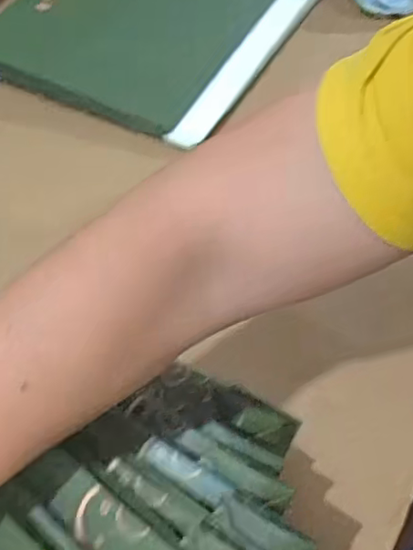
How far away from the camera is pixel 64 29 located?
72.6 cm

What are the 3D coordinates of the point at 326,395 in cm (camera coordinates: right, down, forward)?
(9.4, 9.4, 47.0)

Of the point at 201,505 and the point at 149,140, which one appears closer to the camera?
the point at 201,505

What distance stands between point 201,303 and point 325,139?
3.66 inches

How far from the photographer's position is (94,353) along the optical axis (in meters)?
0.27

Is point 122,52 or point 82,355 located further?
point 122,52

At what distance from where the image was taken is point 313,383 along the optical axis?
1.552ft

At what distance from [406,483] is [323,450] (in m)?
0.06

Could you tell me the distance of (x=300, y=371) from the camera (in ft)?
1.56

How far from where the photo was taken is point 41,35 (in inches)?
29.03

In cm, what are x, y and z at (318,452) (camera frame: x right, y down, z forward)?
(8.4, 13.3, 45.3)

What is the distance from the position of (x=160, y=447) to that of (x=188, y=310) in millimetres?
124

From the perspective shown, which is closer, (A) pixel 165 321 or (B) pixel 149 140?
(A) pixel 165 321

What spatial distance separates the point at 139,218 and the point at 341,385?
0.898ft

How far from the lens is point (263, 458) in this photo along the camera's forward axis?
0.39 m

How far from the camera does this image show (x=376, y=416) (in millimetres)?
463

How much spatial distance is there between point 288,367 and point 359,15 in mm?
453

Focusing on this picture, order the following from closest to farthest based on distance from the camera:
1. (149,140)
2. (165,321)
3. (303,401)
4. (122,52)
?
(165,321) → (303,401) → (149,140) → (122,52)

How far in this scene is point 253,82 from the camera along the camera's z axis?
0.67 meters

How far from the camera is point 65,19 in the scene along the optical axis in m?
0.71

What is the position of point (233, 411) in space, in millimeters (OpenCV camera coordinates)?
(20, 96, 429)

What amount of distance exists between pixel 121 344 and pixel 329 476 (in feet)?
0.80

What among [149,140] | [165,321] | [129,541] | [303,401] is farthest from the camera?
[149,140]
